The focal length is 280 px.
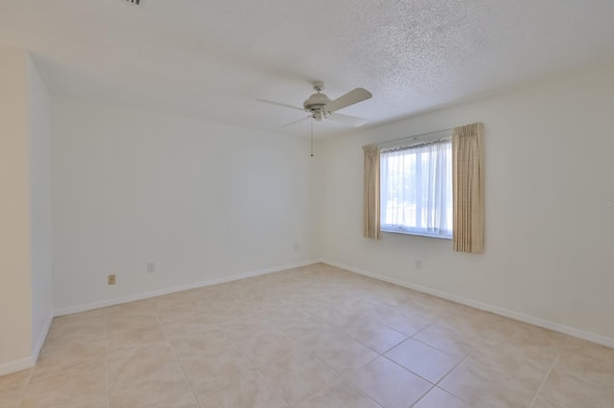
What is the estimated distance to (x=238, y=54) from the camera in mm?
2226

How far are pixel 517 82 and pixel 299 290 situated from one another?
133 inches

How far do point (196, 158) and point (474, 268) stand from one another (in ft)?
12.6

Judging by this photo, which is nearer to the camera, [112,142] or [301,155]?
[112,142]

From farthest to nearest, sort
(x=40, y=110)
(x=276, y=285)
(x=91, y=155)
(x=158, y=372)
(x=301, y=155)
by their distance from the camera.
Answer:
(x=301, y=155) > (x=276, y=285) > (x=91, y=155) > (x=40, y=110) > (x=158, y=372)

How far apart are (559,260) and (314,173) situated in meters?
3.72

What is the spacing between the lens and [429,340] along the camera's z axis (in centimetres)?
255

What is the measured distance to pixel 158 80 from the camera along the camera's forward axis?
2702 millimetres

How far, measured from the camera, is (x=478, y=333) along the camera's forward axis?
2665 millimetres

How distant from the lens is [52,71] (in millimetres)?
2505

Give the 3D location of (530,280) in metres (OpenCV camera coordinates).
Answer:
(2.27, 0.78, 2.89)

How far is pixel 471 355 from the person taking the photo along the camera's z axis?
7.55ft

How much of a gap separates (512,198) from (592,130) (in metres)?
0.85

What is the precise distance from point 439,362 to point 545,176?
2.07 meters

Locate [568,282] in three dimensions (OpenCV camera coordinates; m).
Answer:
(2.45, 0.73, 2.66)

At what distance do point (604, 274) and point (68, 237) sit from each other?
5293 mm

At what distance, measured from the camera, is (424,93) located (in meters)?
3.01

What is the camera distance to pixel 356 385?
1952 millimetres

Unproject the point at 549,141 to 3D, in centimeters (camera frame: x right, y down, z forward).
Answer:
(235, -61, 274)

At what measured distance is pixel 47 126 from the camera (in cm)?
290

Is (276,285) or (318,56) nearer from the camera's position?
(318,56)

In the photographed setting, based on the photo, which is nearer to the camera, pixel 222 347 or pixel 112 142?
pixel 222 347

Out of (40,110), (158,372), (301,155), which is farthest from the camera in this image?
(301,155)
